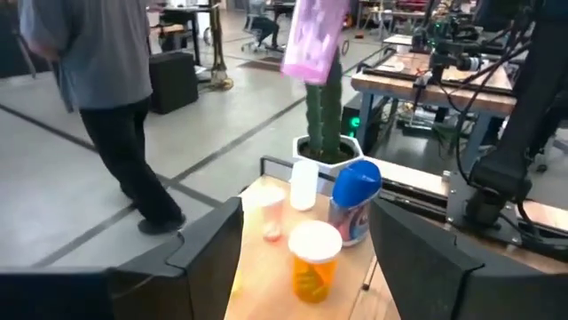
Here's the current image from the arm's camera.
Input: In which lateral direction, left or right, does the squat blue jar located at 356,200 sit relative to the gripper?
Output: right
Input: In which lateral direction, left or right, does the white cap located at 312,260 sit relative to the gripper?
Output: right
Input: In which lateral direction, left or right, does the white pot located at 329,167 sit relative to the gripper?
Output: right
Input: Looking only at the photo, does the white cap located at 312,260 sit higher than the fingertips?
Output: no
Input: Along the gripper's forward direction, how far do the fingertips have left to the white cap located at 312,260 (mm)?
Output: 106
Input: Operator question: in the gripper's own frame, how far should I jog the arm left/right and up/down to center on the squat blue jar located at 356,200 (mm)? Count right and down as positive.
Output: [62, 83]
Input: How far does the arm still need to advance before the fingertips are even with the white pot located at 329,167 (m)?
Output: 0.356
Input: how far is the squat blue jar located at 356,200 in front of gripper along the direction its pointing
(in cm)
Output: 17.0
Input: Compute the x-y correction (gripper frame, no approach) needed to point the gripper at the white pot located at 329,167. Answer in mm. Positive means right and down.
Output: [62, 118]
